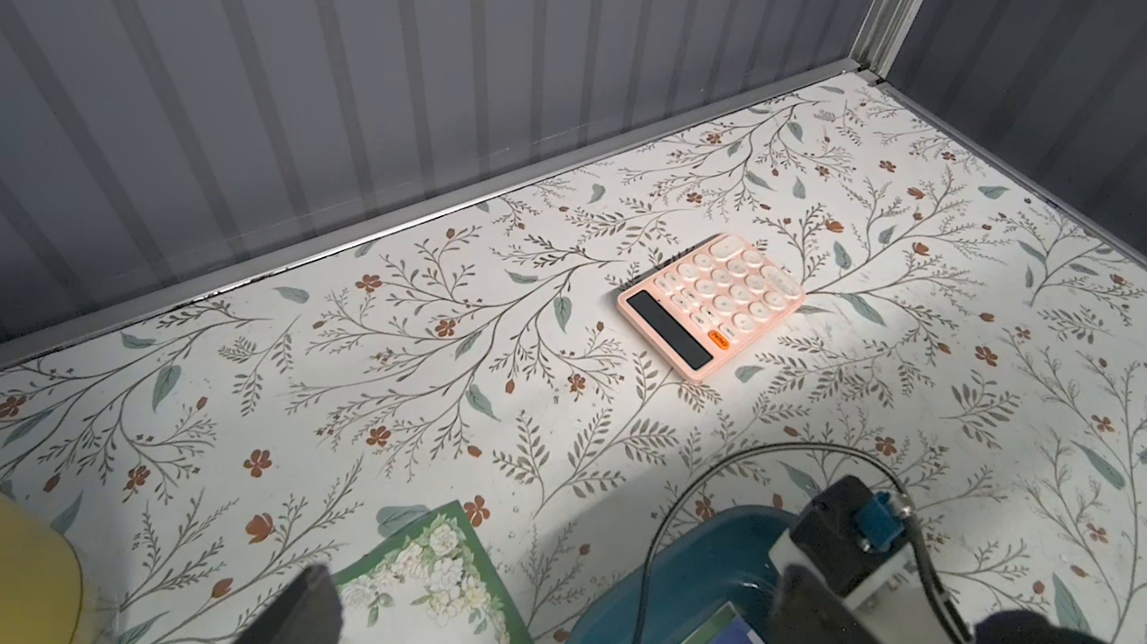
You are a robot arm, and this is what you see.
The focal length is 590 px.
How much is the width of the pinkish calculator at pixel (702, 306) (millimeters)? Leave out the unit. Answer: 86
